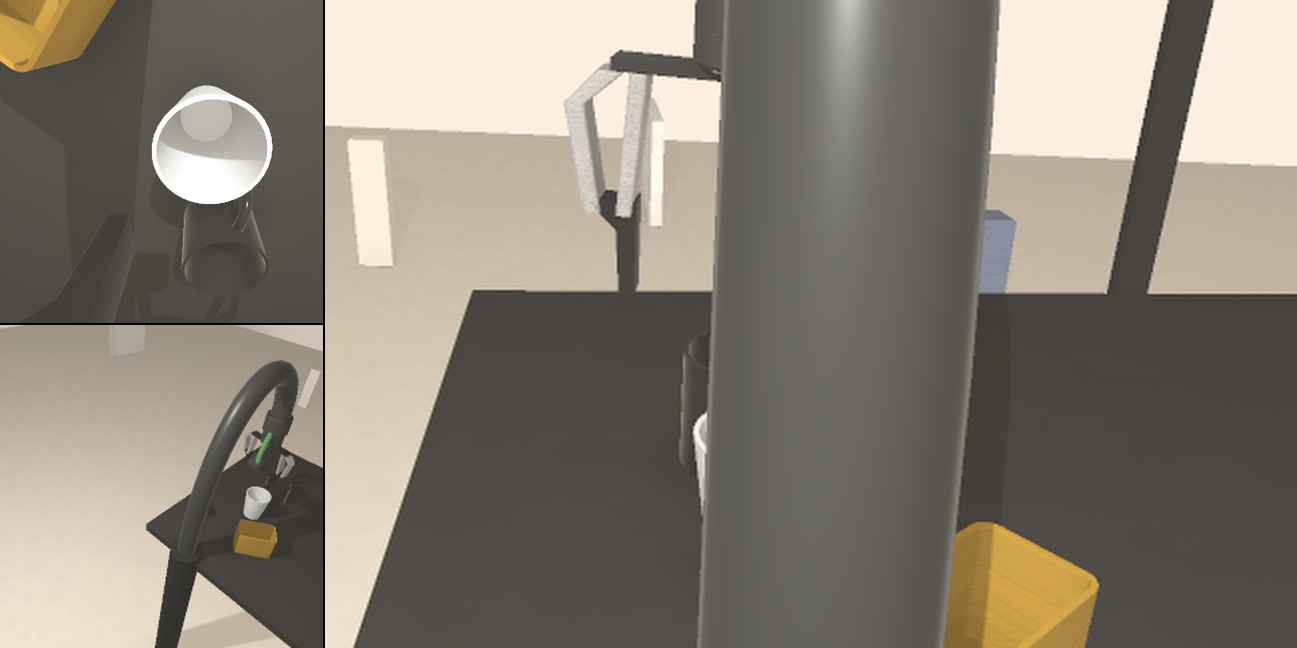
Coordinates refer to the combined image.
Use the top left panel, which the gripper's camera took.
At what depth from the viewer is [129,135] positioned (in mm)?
249

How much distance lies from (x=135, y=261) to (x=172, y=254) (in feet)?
0.18

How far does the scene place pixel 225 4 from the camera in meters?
0.19

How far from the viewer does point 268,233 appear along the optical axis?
0.29 metres

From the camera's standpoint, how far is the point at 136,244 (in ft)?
1.04

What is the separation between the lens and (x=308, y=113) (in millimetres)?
215

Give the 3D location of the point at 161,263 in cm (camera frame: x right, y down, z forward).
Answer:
(0.0, 14.6, 33.1)

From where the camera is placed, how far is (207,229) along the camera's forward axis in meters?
0.21

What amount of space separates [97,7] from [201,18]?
0.07 metres

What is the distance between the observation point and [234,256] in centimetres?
26.5

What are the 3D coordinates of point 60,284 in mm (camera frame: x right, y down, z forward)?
(-150, 189, 373)

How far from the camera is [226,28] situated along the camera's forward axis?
19.7 cm
